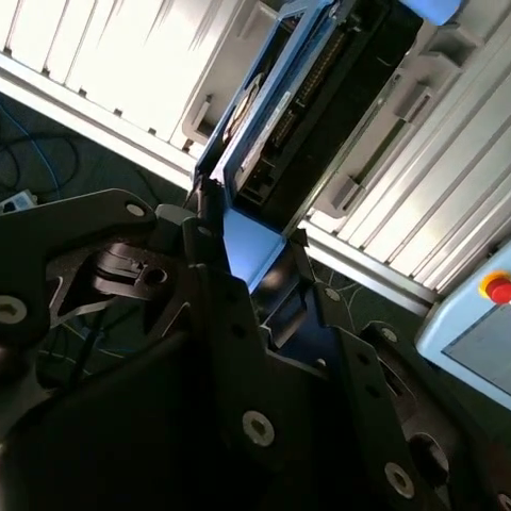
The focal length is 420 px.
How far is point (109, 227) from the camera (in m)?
0.098
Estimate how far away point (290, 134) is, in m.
0.129
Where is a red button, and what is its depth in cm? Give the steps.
Location: (500, 290)
Opposite edges: (494, 279), (509, 301)
Span in pixels = √((509 − 494)² + (301 − 279)²) = 27 px
True span ≈ 3.0 cm
Depth = focal length × true span ÷ span in pixels = 420 × 3.0 ÷ 27 = 46.7 cm
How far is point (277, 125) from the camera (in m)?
0.130
